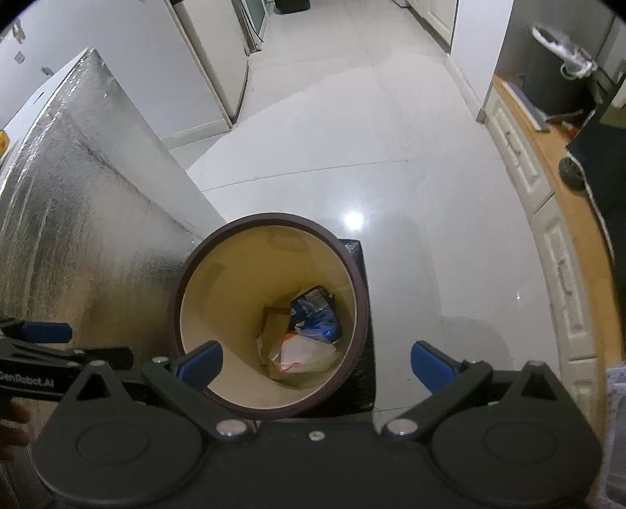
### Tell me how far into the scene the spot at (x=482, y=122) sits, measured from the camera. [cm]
96.6 centimeters

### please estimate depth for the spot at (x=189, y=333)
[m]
0.360 meters

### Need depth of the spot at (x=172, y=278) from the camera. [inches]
18.8 inches

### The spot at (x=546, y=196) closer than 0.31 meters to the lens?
nope

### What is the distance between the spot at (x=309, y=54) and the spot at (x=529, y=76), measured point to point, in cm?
112.0 centimeters

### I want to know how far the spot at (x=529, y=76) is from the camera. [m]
0.619 meters

